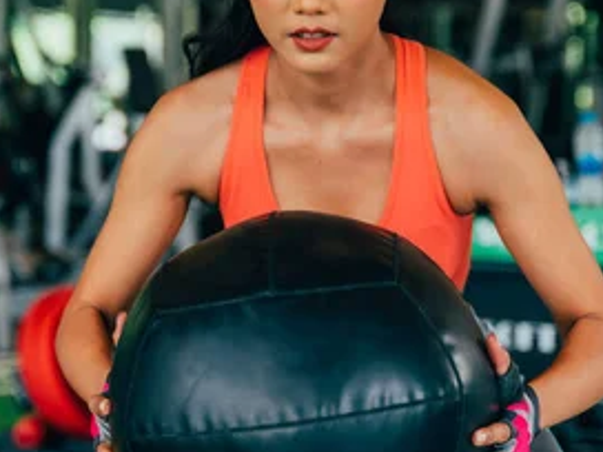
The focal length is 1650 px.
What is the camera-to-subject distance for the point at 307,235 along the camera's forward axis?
1342 millimetres

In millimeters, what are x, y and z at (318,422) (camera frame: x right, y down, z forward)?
(12, 148, 1259)

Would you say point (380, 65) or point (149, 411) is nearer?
point (149, 411)

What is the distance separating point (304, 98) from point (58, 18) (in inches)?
322

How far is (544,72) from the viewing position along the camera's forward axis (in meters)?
7.93

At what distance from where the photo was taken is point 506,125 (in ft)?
5.12

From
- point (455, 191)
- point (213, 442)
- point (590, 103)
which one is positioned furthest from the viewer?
point (590, 103)

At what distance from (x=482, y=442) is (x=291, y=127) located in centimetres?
44

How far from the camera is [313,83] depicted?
1592 mm

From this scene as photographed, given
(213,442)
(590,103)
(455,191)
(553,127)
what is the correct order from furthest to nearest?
(590,103) → (553,127) → (455,191) → (213,442)

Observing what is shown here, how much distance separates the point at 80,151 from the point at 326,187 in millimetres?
6083

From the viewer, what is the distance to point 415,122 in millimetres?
1573

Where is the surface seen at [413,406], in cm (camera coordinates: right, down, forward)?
(9, 14, 128)

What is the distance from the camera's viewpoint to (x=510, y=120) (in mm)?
1566

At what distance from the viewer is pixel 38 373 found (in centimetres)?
398

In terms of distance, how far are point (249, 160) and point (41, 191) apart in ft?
19.0

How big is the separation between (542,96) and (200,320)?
6.89 m

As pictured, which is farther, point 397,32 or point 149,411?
point 397,32

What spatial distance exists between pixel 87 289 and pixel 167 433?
0.38 m

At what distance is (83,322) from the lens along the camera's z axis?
1.61m

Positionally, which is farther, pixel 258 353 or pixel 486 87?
pixel 486 87

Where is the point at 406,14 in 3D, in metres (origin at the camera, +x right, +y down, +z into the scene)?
(0.11, -0.22, 1.72)

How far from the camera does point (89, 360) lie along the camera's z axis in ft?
5.13
